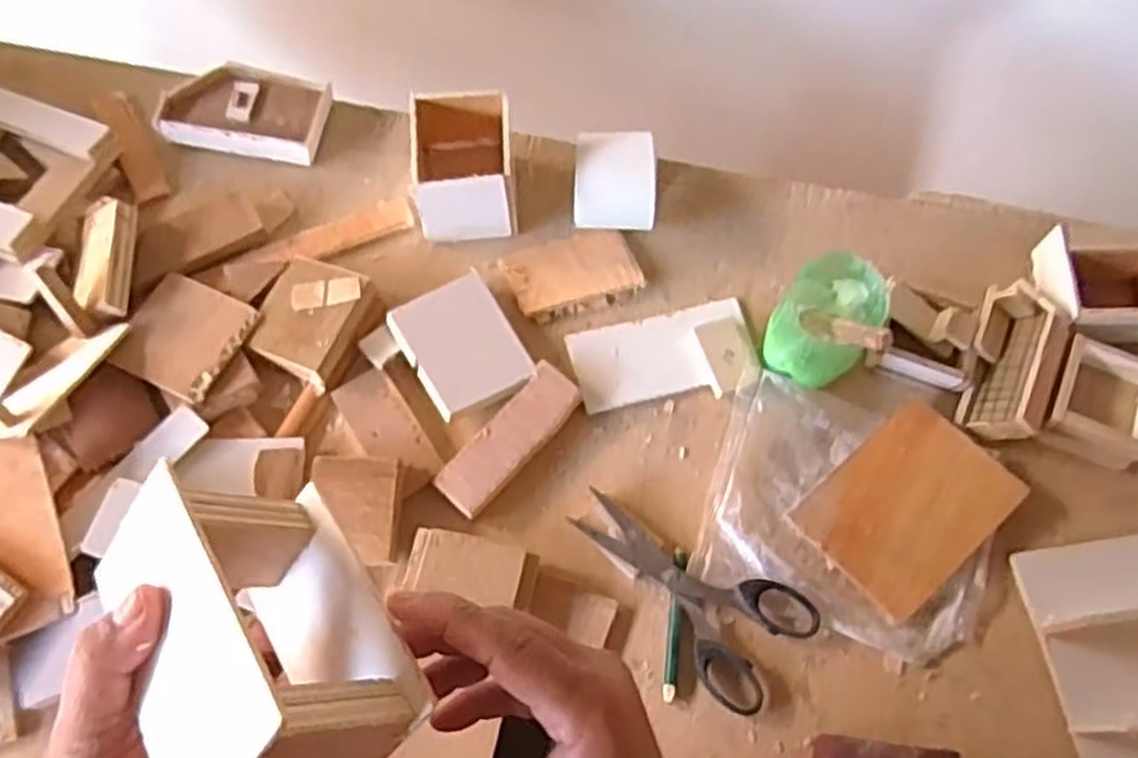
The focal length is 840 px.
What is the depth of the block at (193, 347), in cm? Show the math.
Edges: (216, 289), (150, 386)
Physical size across the view ~ 7.4 cm
Size in pixels = sqrt((216 - 150)**2 + (386 - 289)**2) = 117 px
Depth = focal length * physical size / size in pixels = 840 * 7.4 / 117 = 53.1 cm
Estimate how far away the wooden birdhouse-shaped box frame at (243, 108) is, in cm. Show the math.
Edges: (161, 100), (325, 127)
Physical size across the view ~ 11.8 cm
Size in pixels = sqrt((325 - 161)**2 + (127 - 100)**2) = 166 px
Depth = focal length * physical size / size in pixels = 840 * 11.8 / 166 = 59.7 cm
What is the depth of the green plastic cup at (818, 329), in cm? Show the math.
Edges: (867, 261), (786, 379)
Physical size across the view ~ 8.8 cm
Size in pixels = sqrt((867 - 786)**2 + (379 - 261)**2) = 143 px
Depth = focal length * physical size / size in pixels = 840 * 8.8 / 143 = 51.7 cm
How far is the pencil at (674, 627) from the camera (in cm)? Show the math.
Edges: (682, 550), (668, 703)
Physical size across the view ~ 9.1 cm
Size in pixels = sqrt((682 - 668)**2 + (703 - 550)**2) = 154 px
Depth = focal length * physical size / size in pixels = 840 * 9.1 / 154 = 49.6 cm
